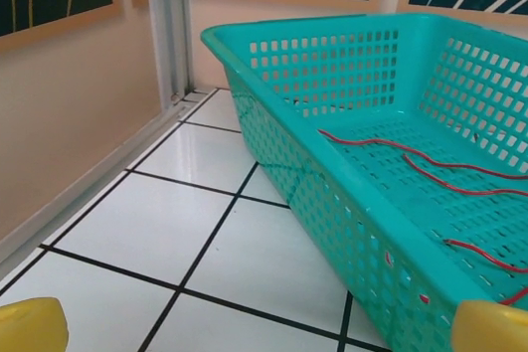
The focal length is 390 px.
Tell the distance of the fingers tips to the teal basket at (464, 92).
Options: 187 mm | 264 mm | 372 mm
372 mm
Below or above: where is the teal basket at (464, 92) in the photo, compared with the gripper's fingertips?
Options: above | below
above
